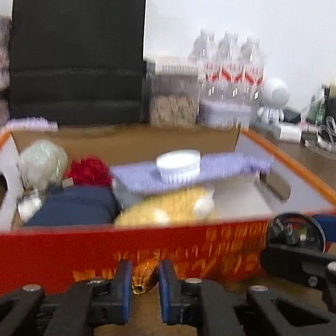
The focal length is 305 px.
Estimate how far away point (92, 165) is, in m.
0.357
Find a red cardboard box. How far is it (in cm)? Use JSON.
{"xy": [46, 260], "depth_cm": 18.9}
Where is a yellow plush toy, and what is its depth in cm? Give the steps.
Location: (169, 209)
Endpoints: (114, 223), (213, 200)
Apparent span = √((213 − 114)² + (223 − 200)²) = 102 px
True span ≈ 8.5 cm
Depth = focal length × true span / apparent span = 305 × 8.5 / 102 = 25.4 cm
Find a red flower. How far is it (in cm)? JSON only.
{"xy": [89, 170], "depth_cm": 35.4}
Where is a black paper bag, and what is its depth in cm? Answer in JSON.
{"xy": [79, 48], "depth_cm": 50.2}
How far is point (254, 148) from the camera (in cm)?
38.5
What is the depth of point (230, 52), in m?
0.644
